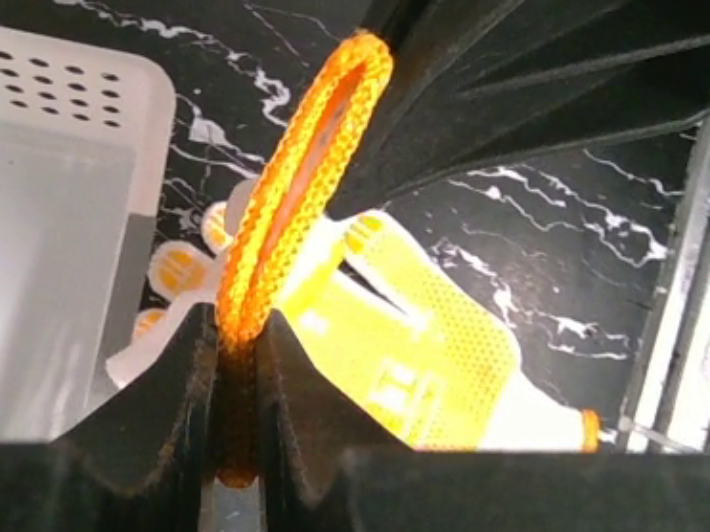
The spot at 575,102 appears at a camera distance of 16.1 centimeters.
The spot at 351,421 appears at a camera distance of 8.9 centimeters.
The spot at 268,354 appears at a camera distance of 11.5 centimeters.
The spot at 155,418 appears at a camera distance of 8.7 centimeters.
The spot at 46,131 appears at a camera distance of 35.2 centimeters.
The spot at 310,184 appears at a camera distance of 13.3 centimeters.
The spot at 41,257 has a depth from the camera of 34.2 centimeters.
